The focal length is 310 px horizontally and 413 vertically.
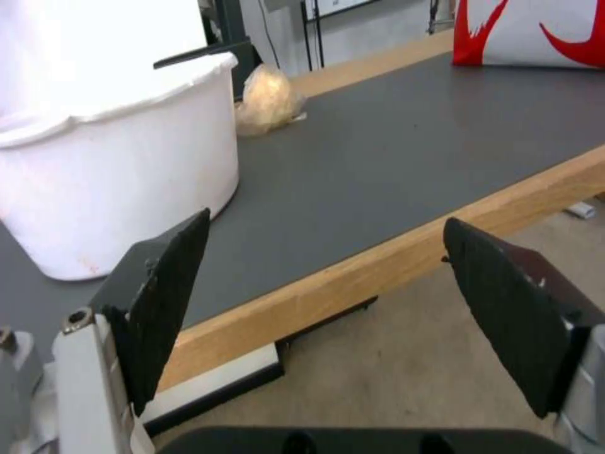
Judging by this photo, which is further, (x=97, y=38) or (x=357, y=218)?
(x=97, y=38)

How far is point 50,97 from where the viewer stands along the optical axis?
68.7 centimetres

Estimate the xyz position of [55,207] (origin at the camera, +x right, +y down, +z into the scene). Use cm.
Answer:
(-16.5, -1.1, 20.1)

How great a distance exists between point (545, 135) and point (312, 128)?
0.253 meters

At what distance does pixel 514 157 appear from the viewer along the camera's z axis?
259 millimetres

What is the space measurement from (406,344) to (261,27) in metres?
2.662

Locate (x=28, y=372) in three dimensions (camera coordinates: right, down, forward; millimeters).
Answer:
(-64, 25, 70)

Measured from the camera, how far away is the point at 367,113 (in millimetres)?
423

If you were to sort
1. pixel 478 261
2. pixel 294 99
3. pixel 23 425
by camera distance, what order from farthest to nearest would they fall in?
pixel 294 99
pixel 478 261
pixel 23 425

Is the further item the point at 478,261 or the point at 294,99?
the point at 294,99

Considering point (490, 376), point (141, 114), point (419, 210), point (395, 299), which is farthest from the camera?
point (395, 299)

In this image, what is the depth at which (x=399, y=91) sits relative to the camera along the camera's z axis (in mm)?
471

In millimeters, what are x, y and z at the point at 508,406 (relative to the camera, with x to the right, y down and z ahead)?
(624, 403, 928)

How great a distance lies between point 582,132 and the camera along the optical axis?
263 millimetres

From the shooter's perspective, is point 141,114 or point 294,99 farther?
point 294,99

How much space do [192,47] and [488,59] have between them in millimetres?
621

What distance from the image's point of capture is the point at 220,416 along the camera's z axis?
1.108 m

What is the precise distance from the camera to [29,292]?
244 millimetres

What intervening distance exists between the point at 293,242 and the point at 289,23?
3.178 meters

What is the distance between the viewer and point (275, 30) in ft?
9.869

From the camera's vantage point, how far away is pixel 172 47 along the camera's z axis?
28.19 inches

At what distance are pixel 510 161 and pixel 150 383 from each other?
0.285m

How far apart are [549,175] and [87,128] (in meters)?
0.325
